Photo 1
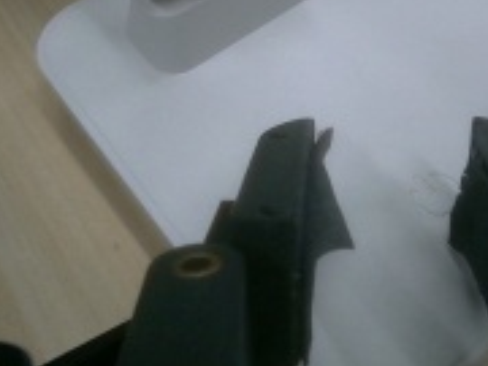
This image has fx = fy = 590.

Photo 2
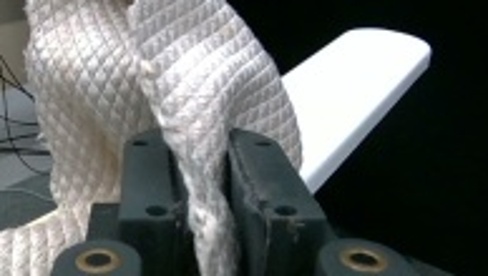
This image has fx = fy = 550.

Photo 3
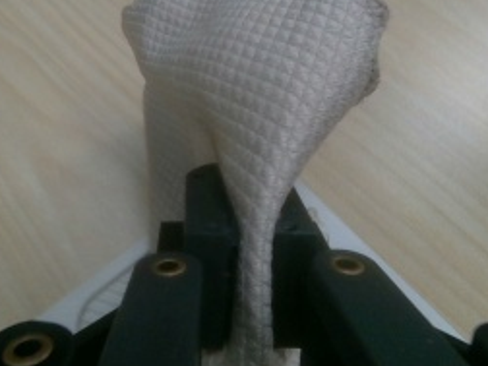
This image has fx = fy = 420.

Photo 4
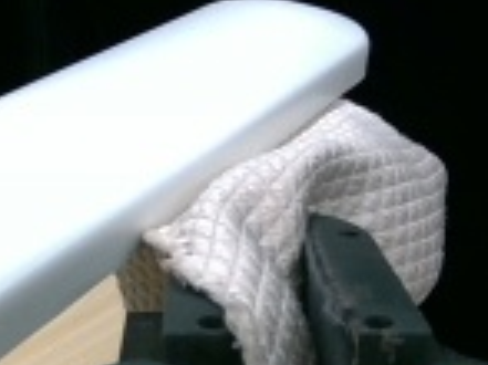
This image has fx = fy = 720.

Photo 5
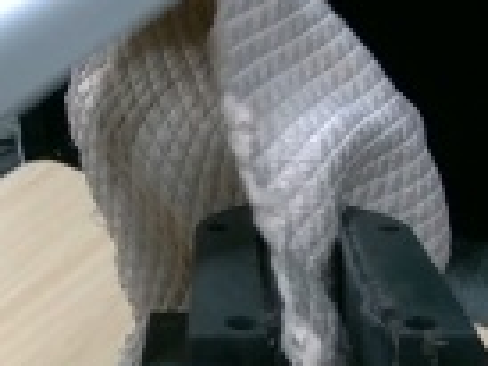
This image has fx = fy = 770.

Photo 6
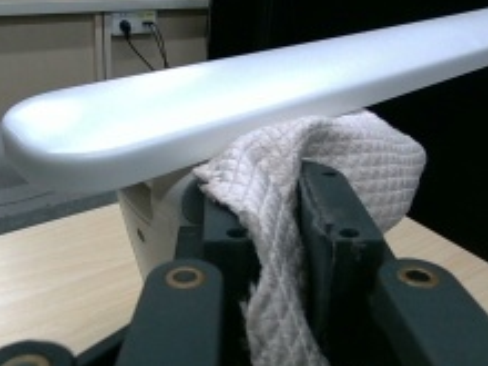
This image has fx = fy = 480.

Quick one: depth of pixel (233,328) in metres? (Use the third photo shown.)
About 0.08 m.
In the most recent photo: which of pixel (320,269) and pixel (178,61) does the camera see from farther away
Pixel (178,61).
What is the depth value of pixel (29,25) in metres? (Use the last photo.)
About 1.49 m.
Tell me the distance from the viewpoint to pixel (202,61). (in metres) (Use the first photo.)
About 0.14 m.
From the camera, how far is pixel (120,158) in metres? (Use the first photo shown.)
About 0.13 m.
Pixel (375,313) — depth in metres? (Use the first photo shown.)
About 0.10 m.
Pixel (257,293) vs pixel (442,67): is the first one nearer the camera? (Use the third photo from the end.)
Yes.
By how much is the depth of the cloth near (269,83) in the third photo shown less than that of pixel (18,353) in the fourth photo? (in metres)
0.43 m.
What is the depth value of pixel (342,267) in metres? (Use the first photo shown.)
About 0.11 m.
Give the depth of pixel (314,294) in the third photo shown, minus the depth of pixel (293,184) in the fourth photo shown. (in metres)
-0.04 m.
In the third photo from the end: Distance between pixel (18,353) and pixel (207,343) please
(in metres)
About 0.47 m.
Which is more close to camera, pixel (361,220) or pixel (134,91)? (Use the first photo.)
Pixel (361,220).
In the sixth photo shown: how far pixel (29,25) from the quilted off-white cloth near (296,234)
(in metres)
About 1.63 m.
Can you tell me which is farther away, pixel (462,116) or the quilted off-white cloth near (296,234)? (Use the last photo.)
Pixel (462,116).
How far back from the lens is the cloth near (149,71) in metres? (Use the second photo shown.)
About 0.11 m.
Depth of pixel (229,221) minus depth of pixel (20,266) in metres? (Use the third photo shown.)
About -0.07 m.
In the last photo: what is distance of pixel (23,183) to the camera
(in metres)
About 1.88 m.
